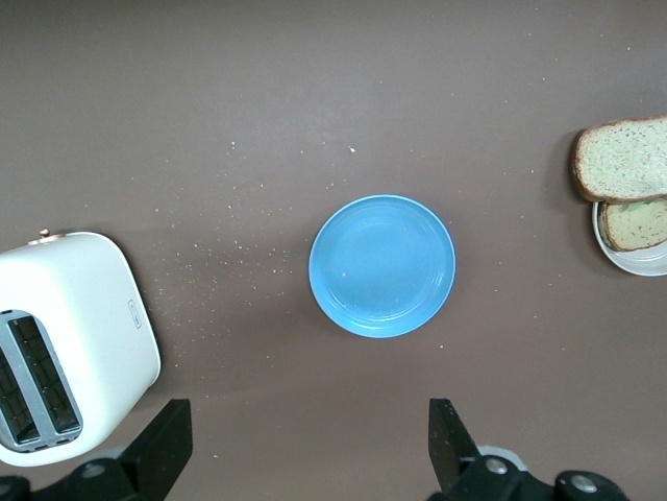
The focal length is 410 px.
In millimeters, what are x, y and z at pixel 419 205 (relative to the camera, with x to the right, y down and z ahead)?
(107, -65, 525)

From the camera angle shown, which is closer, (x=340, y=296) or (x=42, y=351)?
(x=42, y=351)

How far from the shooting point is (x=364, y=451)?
62.5cm

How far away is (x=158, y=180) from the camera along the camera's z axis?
524mm

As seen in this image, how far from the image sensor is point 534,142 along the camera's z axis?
0.547 m

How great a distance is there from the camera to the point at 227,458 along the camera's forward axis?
2.009ft

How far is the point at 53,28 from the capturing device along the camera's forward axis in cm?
48.1

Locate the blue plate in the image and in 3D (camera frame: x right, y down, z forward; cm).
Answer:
[381,265], at (6.2, 1.5, 56.1)

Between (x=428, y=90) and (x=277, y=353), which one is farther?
(x=277, y=353)

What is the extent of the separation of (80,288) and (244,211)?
0.689 feet

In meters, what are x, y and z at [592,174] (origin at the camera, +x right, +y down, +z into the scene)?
(0.336, -0.105, 0.526)

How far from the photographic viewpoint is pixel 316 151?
53.0cm

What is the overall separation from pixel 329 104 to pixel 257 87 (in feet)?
0.307

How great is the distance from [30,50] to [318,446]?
25.69 inches

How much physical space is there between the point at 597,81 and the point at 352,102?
331 millimetres

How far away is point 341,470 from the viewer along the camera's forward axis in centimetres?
62.9

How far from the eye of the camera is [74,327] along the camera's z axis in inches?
15.74

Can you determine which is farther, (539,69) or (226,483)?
(226,483)
